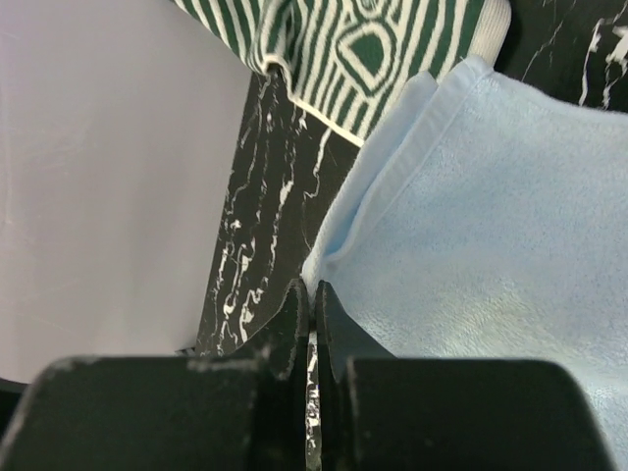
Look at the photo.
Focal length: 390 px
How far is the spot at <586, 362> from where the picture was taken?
about 18.4 cm
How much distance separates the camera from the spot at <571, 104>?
about 20.1 cm
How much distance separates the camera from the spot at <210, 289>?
about 51.6 cm
